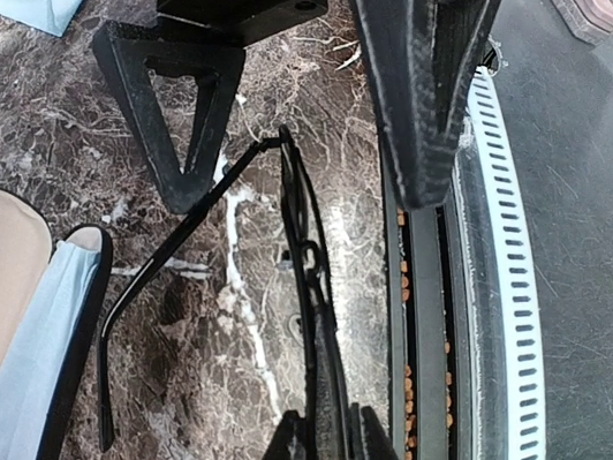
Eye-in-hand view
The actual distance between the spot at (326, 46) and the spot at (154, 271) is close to 0.222 m.
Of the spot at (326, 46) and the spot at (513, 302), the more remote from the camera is the spot at (326, 46).
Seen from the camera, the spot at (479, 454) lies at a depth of 0.213 m.
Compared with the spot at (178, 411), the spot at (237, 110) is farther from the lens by 0.071 m.
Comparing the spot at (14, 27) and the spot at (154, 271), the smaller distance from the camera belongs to the spot at (154, 271).
